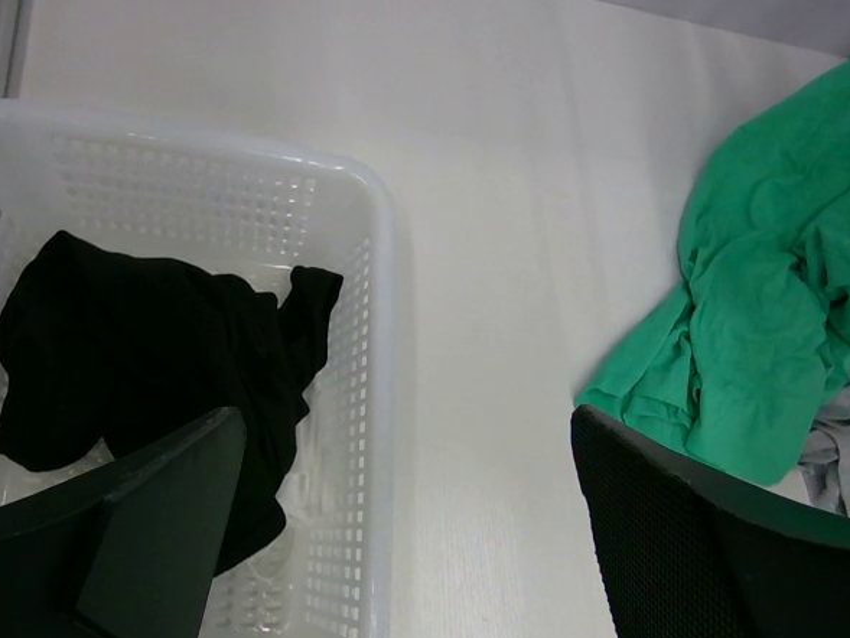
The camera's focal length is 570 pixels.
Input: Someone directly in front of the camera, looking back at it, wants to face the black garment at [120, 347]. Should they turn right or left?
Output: Right.
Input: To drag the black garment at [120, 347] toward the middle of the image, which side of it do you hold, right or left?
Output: Right.
